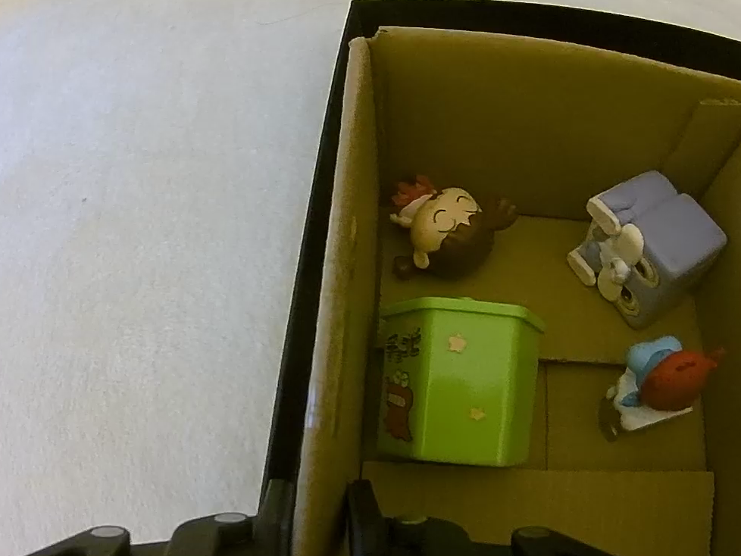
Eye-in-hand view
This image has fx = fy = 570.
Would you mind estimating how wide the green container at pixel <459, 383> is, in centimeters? It measures about 5.0 cm.
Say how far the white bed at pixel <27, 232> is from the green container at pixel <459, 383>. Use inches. 10.0 in or so.
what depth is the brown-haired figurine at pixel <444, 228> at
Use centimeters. 20.0 cm or so.
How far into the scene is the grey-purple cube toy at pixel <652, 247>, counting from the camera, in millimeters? The grey-purple cube toy at pixel <652, 247> sits about 173 mm away.
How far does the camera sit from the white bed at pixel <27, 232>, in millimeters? 286 mm from the camera.
